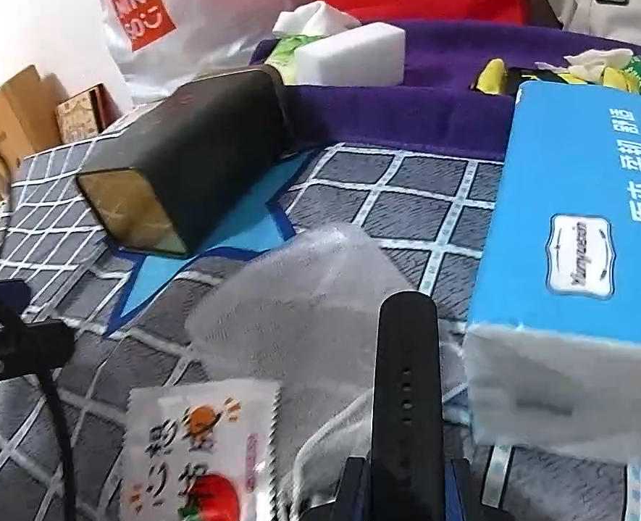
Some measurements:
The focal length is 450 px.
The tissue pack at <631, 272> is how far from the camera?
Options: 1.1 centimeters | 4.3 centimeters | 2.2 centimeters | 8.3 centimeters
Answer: 8.3 centimeters
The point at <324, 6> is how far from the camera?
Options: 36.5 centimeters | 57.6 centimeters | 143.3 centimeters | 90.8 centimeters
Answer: 36.5 centimeters
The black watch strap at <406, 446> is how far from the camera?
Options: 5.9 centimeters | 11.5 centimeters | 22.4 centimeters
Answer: 11.5 centimeters
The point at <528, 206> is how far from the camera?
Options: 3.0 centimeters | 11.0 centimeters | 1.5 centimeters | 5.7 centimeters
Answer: 11.0 centimeters
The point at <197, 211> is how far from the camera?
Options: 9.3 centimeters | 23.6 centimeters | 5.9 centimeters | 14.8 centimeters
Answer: 23.6 centimeters
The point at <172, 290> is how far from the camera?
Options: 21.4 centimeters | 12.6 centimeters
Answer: 21.4 centimeters
